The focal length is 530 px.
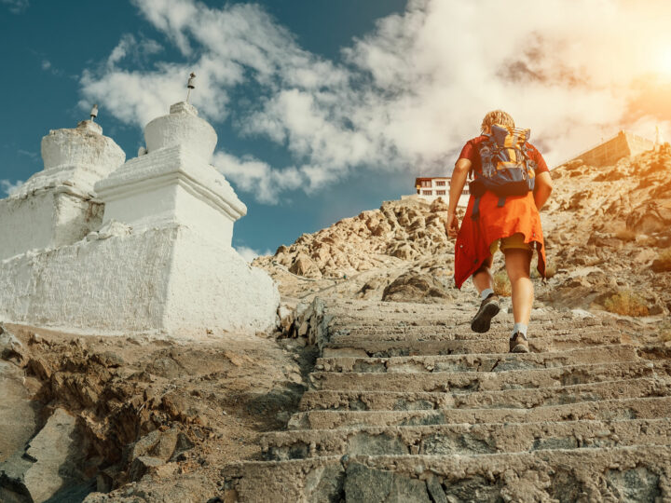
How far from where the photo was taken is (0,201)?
9147mm

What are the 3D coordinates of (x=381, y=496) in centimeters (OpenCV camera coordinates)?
(22, 116, 251)

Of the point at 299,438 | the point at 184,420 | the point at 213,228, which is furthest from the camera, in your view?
the point at 213,228

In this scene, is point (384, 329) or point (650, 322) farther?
point (650, 322)

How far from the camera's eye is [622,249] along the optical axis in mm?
13865

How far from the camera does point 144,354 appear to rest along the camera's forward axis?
5977mm

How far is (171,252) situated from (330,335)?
247 cm

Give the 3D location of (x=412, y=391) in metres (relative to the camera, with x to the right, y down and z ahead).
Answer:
(0.53, 0.97, 3.70)

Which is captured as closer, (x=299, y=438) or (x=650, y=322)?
(x=299, y=438)

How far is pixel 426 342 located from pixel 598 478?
231cm

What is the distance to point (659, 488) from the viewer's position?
7.80 ft

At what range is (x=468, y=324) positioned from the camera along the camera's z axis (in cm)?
589

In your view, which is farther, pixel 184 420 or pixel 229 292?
pixel 229 292

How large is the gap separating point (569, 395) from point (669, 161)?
2539cm

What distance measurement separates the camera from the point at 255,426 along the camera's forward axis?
437 cm

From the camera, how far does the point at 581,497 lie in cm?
239

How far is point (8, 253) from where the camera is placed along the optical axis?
8751 millimetres

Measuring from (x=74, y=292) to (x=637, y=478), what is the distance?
6888 mm

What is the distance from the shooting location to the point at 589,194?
26057mm

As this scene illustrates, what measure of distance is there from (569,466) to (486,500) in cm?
41

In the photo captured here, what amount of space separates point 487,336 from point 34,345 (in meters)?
5.13

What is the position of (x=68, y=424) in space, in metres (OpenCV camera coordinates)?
(-2.46, 1.59, 4.89)

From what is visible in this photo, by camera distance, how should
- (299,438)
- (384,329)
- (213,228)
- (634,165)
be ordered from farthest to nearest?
(634,165) > (213,228) > (384,329) > (299,438)
